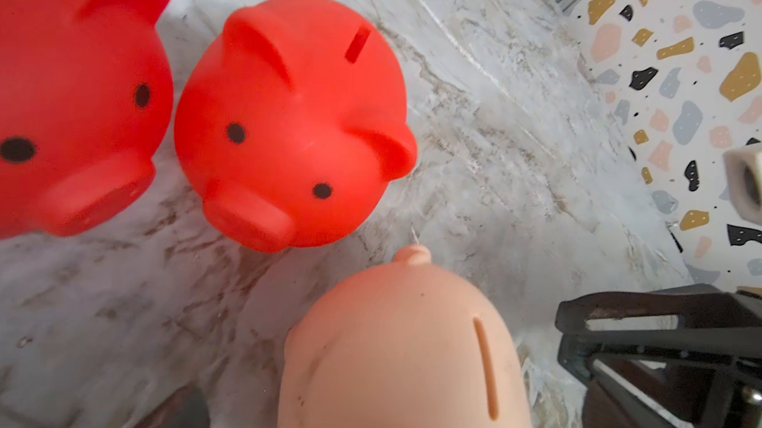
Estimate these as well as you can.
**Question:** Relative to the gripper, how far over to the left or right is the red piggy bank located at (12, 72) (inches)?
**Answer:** 3.8 inches to the left.

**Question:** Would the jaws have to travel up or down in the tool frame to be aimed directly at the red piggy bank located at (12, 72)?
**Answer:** Up.

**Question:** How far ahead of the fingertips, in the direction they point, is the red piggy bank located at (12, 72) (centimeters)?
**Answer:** 3.7 centimeters.

